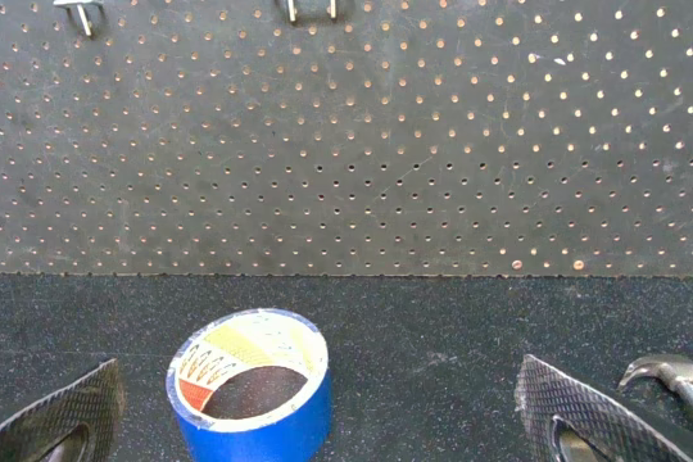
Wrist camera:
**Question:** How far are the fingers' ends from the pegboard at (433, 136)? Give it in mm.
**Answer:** 257

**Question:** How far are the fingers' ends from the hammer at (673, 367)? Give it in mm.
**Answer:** 284

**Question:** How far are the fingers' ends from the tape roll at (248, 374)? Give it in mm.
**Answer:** 214

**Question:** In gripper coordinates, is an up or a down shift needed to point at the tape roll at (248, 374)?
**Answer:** down

